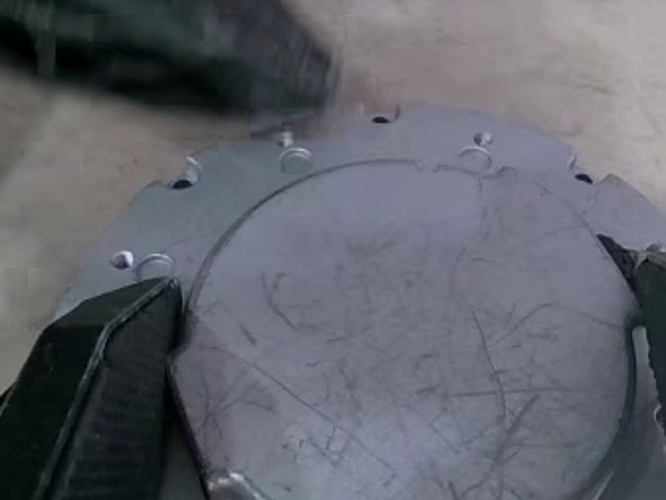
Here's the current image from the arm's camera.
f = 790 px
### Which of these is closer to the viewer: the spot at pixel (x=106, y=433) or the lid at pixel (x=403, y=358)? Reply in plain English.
The spot at pixel (x=106, y=433) and the lid at pixel (x=403, y=358) differ in depth, and the closer of them is the spot at pixel (x=106, y=433).

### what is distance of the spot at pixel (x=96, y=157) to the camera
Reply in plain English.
The estimated depth of the spot at pixel (x=96, y=157) from the camera is 158 mm.

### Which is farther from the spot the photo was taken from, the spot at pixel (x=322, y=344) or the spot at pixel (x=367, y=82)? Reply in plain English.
From the camera's viewpoint, the farther of the spot at pixel (x=322, y=344) and the spot at pixel (x=367, y=82) is the spot at pixel (x=367, y=82).

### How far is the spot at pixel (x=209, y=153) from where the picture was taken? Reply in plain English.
Judging by eye, the spot at pixel (x=209, y=153) is 120 mm from the camera.

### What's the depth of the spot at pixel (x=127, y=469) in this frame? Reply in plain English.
From the lens, the spot at pixel (x=127, y=469) is about 78 mm away.

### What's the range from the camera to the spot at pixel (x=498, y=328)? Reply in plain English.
The picture puts the spot at pixel (x=498, y=328) at a depth of 97 mm.

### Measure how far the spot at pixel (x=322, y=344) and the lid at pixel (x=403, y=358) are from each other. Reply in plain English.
From the spot at pixel (x=322, y=344) to the lid at pixel (x=403, y=358) it is 10 mm.

